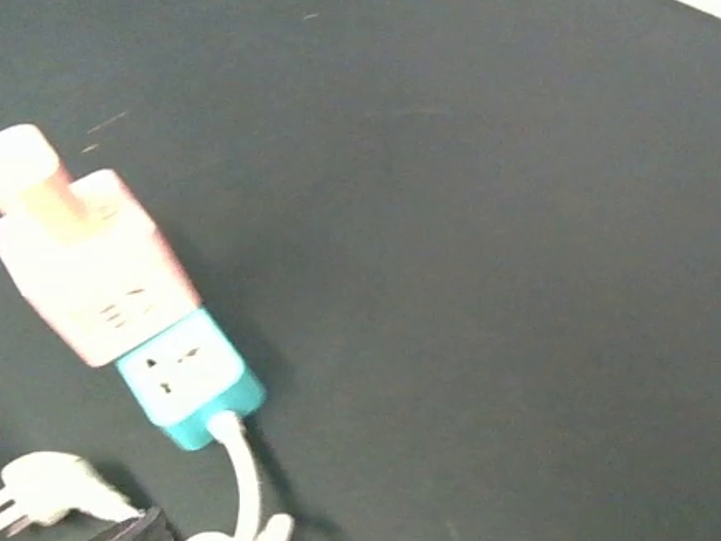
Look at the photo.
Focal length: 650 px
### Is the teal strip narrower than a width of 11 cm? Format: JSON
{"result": true}

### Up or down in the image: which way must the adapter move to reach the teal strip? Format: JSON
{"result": "down"}

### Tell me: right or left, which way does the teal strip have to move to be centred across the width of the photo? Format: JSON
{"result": "right"}

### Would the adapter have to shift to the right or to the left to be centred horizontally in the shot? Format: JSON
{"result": "right"}

